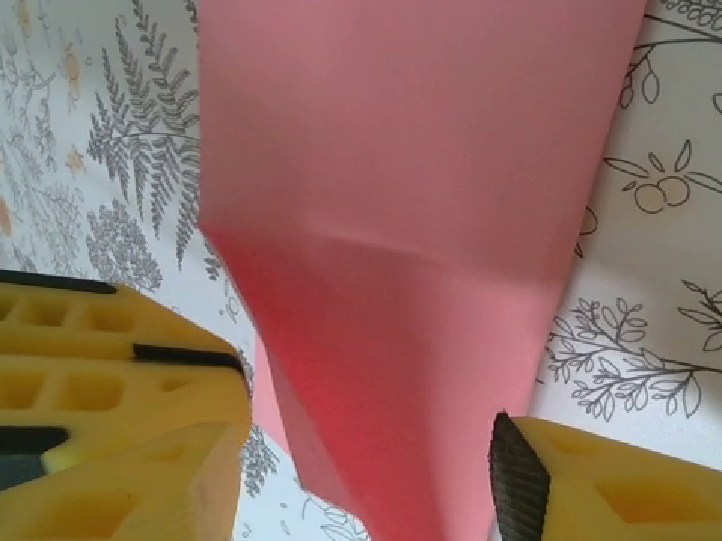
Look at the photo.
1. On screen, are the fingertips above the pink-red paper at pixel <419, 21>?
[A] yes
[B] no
[B] no
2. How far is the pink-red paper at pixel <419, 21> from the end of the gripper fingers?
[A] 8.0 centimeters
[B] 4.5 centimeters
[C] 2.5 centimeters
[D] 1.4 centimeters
[A] 8.0 centimeters
